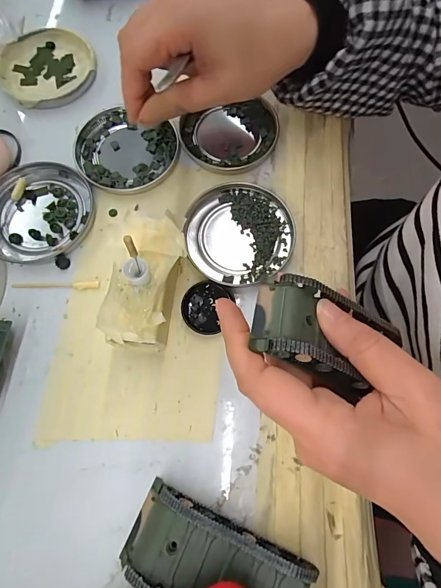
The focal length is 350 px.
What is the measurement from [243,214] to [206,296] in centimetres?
6.8

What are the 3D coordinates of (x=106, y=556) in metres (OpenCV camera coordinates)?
(-0.062, 0.145, 0.216)

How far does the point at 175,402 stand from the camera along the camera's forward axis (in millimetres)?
232

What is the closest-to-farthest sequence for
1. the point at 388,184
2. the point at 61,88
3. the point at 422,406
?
the point at 422,406 < the point at 61,88 < the point at 388,184

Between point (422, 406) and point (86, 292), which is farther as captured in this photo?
point (86, 292)

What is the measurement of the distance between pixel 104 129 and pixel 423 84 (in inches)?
10.32

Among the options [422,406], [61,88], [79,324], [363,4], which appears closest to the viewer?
[422,406]

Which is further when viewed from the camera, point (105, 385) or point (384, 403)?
point (105, 385)

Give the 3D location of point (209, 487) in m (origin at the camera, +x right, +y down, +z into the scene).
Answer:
(-0.005, 0.113, 0.221)

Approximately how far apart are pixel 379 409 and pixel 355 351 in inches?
1.02

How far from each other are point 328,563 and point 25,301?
0.244 metres

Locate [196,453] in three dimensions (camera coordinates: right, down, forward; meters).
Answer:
(-0.014, 0.096, 0.224)

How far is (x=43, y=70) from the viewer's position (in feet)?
0.983

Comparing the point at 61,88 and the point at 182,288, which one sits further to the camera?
the point at 61,88

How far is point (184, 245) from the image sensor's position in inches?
8.60

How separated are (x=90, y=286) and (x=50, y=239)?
0.154ft

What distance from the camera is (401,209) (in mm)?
477

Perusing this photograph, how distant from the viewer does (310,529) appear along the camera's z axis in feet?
0.694

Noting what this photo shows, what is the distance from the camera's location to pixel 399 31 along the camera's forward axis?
200mm

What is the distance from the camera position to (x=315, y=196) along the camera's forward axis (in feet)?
0.858

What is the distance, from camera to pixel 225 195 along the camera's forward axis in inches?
10.40

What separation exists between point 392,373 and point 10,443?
0.223 meters

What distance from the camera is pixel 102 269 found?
25.4 centimetres
